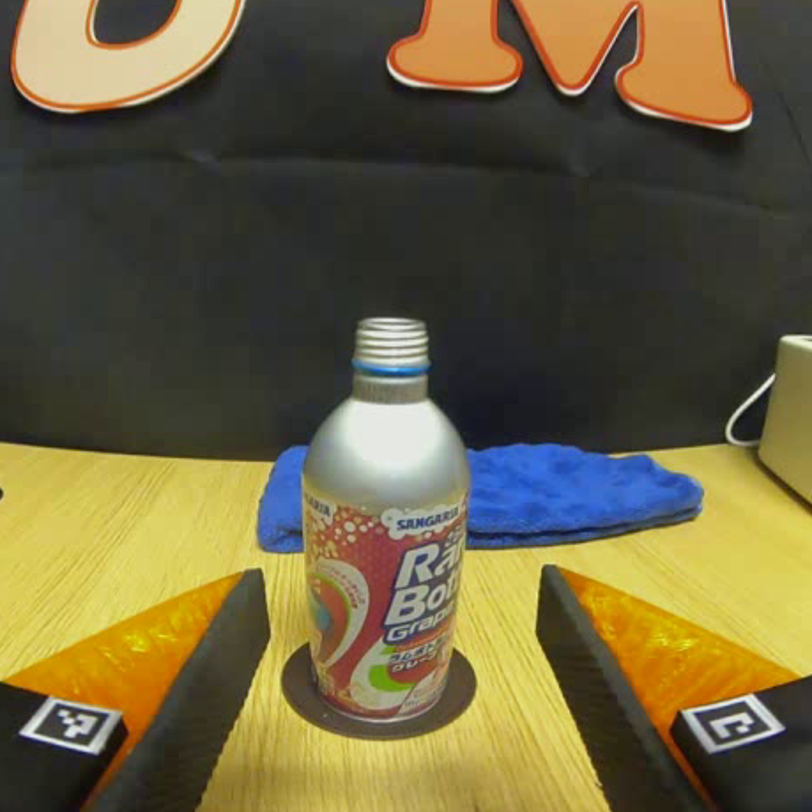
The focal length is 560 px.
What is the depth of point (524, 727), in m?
0.18
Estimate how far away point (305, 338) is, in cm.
49.1
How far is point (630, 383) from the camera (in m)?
0.53
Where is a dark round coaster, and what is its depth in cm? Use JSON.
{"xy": [315, 710], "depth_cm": 19.4}
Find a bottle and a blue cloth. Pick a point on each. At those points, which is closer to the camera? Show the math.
Bottle: at (386, 462), depth: about 16.6 cm
Blue cloth: at (559, 494), depth: about 39.5 cm
Comparison: 16.6 < 39.5
Answer: bottle
